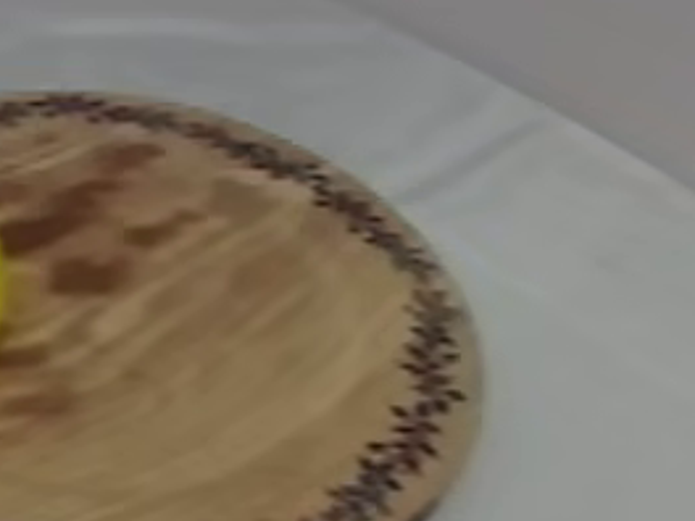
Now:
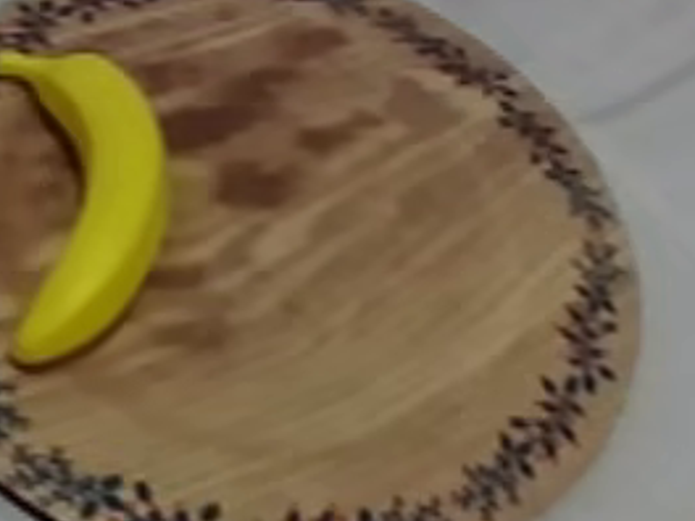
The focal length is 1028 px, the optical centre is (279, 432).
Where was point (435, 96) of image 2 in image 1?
[252, 189]
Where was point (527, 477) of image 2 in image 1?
[395, 490]
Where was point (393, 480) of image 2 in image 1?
[257, 508]
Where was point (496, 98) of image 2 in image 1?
[309, 184]
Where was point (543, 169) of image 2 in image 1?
[363, 237]
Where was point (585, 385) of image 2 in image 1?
[437, 407]
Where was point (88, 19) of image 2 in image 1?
out of view
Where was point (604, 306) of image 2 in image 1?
[442, 341]
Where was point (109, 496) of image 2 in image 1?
out of view
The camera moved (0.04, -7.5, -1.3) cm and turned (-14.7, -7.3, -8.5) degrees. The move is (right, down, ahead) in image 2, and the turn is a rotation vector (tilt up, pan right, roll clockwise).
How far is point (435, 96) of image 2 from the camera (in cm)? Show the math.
Match in image 1: (252, 189)
Lens distortion: too large to triangulate
Depth ≈ 43.7 cm
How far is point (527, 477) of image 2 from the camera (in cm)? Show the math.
Match in image 1: (395, 490)
Lens distortion: small
Corrected for the turn = (395, 490) rotated by (14.7, 7.3, 8.5) degrees = (543, 250)
Disparity in y = 250 - 477 = -227 px
Pixels from centre = 250 - 432 = -182 px
Depth = (focal length * move down - pixels from centre * move ahead) / disparity = (1028 * (-7.5) - (-182) * (-1.3)) / (-227) = (-7710 - 236.6) / (-227) = -7946.6 / (-227) = 35.0 cm
